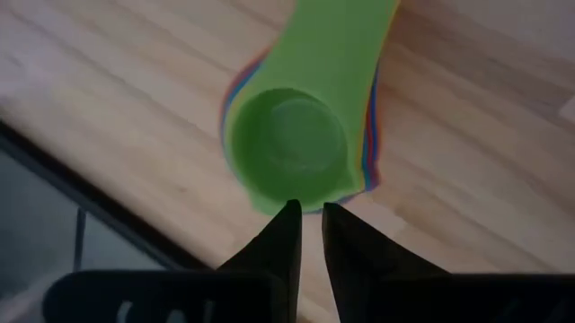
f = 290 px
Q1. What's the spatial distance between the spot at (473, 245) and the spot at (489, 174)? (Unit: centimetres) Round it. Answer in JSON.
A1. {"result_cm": 5}

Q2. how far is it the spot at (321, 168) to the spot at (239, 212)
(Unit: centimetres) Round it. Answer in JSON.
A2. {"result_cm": 12}

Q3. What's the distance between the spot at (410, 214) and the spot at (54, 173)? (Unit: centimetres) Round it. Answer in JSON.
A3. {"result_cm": 35}

